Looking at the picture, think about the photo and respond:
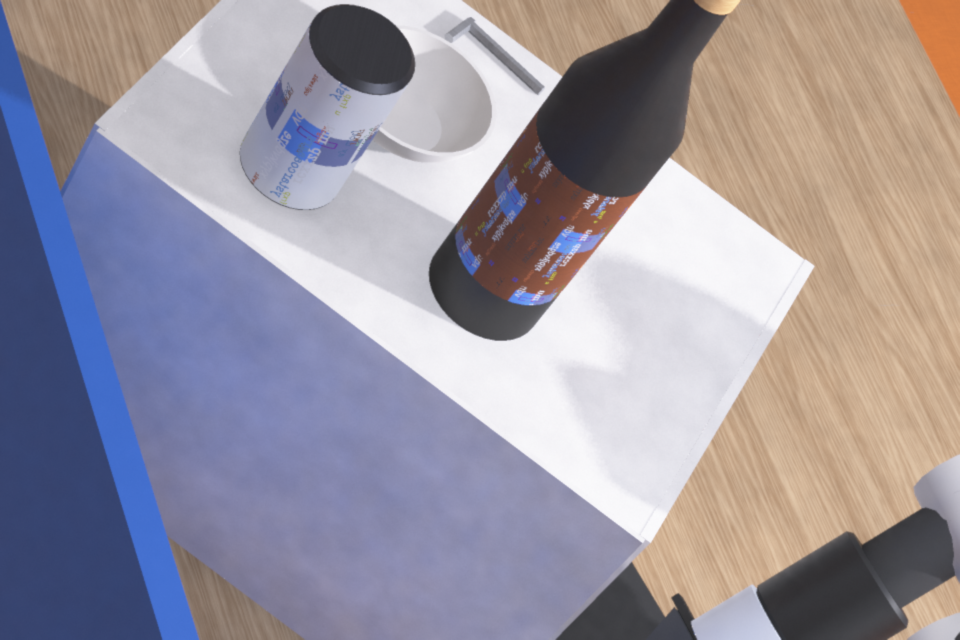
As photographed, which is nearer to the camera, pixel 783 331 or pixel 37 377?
pixel 37 377

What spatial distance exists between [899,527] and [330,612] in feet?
1.272

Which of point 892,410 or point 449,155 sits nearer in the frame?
point 449,155

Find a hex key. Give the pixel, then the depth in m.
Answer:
(496, 51), 1.609 m

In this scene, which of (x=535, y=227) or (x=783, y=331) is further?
(x=783, y=331)

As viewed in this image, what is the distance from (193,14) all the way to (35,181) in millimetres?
569

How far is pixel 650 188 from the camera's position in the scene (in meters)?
1.607

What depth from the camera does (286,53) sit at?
1531 mm

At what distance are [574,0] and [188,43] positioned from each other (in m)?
0.695

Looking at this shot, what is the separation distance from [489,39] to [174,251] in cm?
28.3

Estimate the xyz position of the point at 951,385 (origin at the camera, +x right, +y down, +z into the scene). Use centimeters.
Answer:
(40.2, 5.6, 206.3)

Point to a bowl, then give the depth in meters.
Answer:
(439, 104), 1.555 meters

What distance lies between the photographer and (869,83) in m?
2.247

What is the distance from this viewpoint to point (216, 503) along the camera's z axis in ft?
5.219

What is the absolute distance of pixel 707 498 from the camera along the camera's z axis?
1.869 meters

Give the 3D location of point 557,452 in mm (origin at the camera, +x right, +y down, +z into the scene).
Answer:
(46, 79, 1442)

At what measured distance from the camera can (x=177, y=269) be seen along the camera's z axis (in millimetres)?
1470

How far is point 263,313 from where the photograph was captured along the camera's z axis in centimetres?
145.9

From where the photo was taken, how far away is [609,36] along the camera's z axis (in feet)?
6.972
